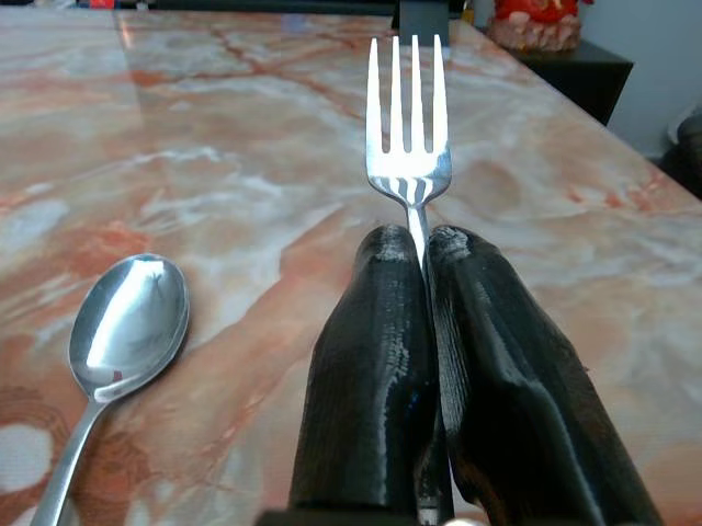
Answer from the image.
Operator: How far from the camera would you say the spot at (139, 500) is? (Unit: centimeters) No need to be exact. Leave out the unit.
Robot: 13
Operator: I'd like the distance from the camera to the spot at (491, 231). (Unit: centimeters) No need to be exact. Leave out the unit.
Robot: 24
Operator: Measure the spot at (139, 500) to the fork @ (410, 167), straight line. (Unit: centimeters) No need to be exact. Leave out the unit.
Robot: 12
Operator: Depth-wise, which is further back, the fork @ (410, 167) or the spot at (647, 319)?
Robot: spot at (647, 319)
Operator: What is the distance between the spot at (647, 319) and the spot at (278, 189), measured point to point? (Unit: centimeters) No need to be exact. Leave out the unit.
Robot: 20
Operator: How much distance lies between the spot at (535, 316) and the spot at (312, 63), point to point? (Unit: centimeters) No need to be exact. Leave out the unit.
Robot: 49
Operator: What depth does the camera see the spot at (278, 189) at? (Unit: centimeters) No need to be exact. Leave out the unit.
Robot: 27
